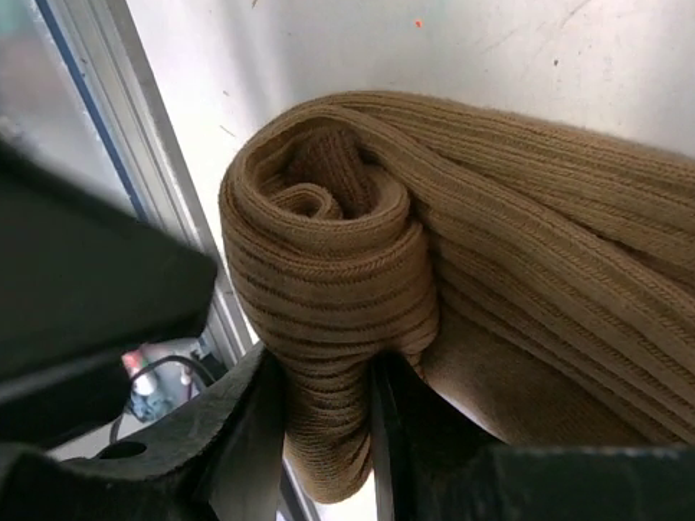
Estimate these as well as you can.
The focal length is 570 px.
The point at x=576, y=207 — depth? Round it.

roughly 3 inches

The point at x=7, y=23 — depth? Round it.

roughly 12 inches

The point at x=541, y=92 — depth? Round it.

roughly 3 inches

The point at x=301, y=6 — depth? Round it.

roughly 4 inches

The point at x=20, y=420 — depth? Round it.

roughly 4 inches

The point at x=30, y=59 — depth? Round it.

roughly 12 inches

